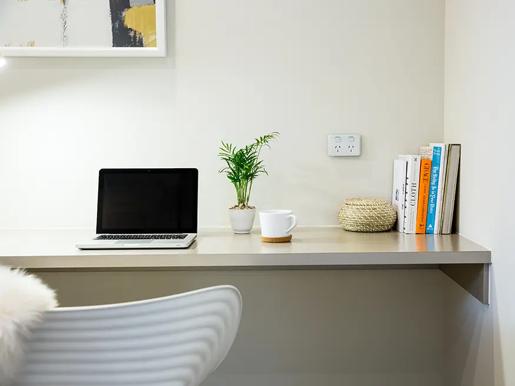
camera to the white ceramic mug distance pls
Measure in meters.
around 2.42 metres
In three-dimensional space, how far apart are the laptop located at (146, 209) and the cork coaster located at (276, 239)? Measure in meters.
around 0.44 metres
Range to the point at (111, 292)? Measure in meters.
around 2.76 metres
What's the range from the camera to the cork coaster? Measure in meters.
around 2.42 metres
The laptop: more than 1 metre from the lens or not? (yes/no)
yes
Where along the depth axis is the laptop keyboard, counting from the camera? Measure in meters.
around 2.47 metres
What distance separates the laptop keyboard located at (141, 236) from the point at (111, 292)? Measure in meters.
around 0.39 metres
